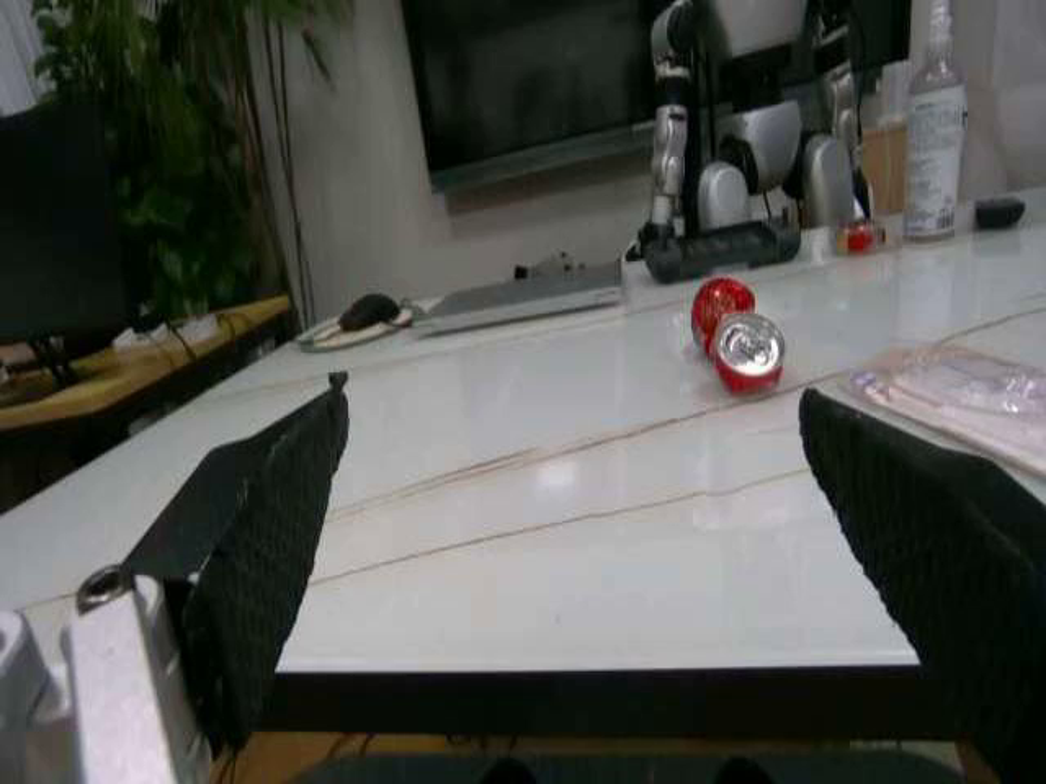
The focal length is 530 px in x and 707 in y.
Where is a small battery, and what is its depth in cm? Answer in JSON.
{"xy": [749, 347], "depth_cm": 41.3}
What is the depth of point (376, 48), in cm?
251.2
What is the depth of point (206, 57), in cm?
243.1
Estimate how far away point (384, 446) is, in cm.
47.1
